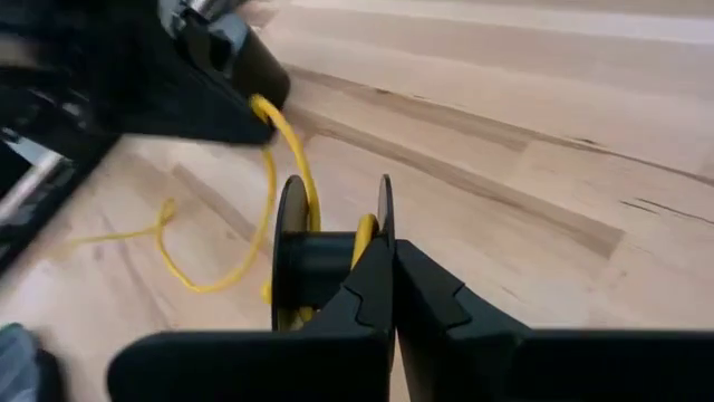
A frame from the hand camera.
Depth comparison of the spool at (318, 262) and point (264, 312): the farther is point (264, 312).
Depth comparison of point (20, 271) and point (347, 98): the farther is point (20, 271).
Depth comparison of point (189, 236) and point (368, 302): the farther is point (189, 236).
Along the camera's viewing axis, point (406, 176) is 26.8 cm out.
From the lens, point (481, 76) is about 28.0 cm away.
